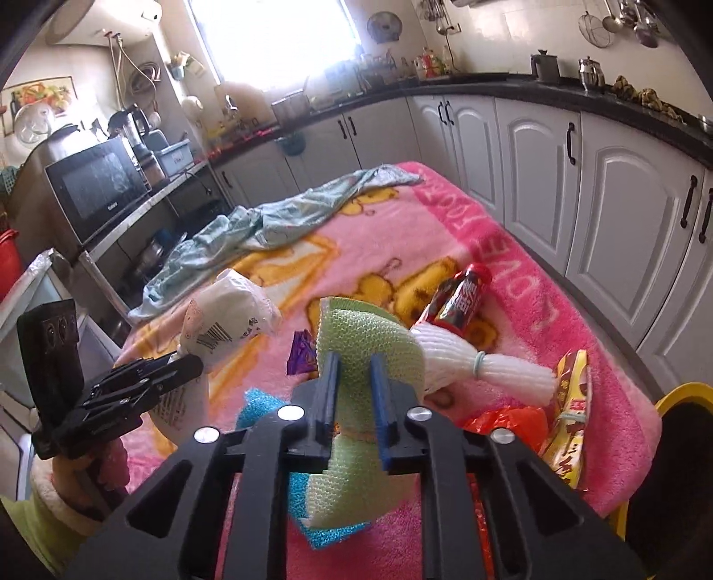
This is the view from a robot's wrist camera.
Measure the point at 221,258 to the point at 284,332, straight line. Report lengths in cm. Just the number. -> 31.3
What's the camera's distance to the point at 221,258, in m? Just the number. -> 0.546
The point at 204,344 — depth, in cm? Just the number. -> 18.0
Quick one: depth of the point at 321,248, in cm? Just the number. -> 46.6
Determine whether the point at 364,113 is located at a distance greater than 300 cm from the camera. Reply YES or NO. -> NO
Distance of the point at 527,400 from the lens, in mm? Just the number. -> 166
